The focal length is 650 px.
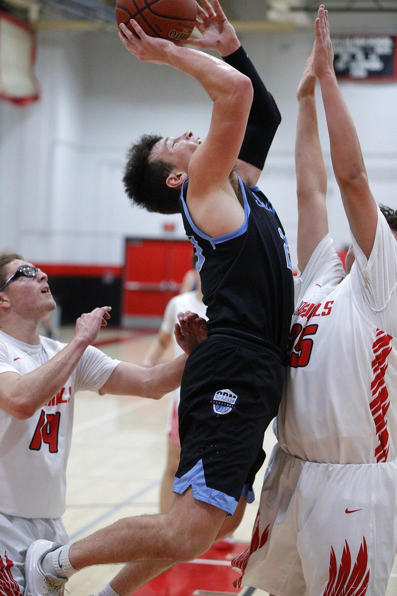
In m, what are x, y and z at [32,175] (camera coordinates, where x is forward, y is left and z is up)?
(17.77, 4.50, 3.32)

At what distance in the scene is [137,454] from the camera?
22.8ft

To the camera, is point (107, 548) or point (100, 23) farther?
point (100, 23)

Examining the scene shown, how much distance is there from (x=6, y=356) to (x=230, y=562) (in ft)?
7.15

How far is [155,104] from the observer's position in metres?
18.7

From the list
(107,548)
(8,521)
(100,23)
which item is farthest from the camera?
(100,23)

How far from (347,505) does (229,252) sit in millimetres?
1060

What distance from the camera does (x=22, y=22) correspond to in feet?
55.9

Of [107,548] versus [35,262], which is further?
[35,262]

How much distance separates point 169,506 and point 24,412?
6.56 ft

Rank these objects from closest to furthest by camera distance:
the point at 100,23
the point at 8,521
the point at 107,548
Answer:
the point at 107,548 < the point at 8,521 < the point at 100,23

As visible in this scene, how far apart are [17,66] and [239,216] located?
1591 centimetres

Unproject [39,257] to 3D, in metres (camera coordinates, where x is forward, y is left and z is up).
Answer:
(17.77, 4.31, 1.09)

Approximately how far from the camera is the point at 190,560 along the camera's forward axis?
7.75ft

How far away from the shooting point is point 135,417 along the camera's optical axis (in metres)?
8.80

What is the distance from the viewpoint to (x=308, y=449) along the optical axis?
262cm

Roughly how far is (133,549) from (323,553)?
72cm

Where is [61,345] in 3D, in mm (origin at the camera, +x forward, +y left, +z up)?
(3420, 718, -247)

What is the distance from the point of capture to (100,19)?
16000 mm

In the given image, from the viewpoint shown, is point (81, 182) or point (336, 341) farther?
point (81, 182)

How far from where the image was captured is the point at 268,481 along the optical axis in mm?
2844

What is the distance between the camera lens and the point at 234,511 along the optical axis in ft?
8.22

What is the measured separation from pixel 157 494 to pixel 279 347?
3384 mm
